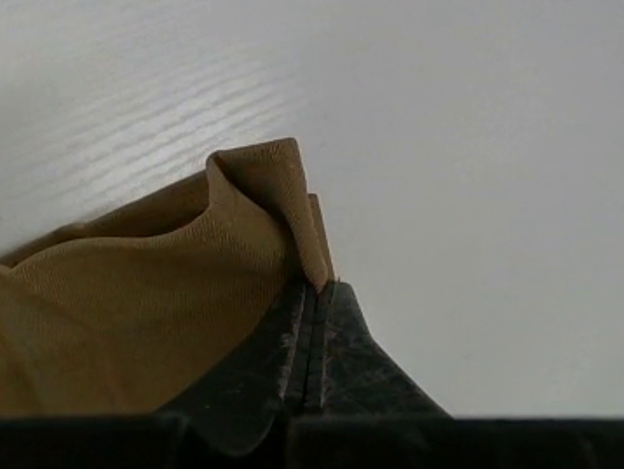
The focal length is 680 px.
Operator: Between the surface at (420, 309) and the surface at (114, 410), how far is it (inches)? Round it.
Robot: Roughly 5 inches in a straight line.
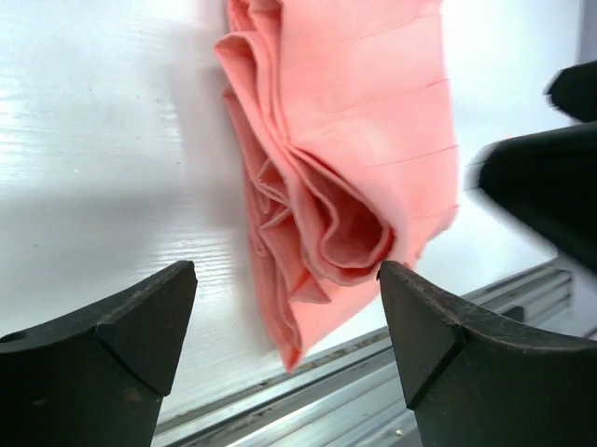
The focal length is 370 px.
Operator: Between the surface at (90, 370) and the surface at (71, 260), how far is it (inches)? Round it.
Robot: Roughly 5 inches in a straight line.
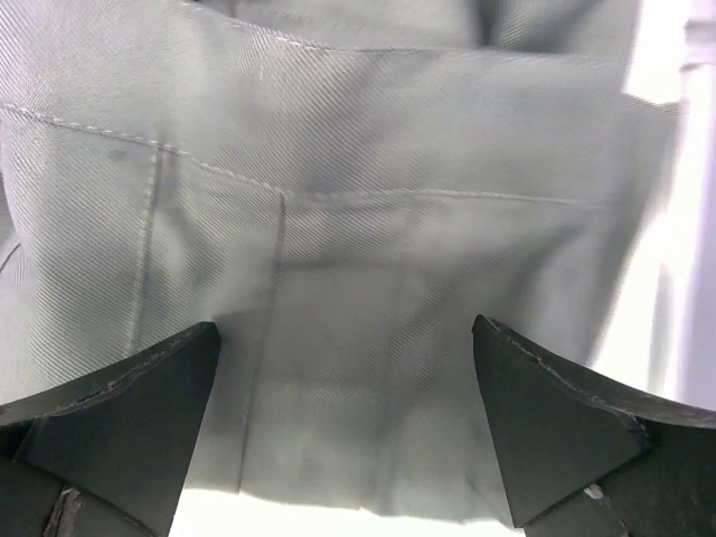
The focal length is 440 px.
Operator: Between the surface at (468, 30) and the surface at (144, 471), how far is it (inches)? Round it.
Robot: Roughly 6 inches in a straight line.
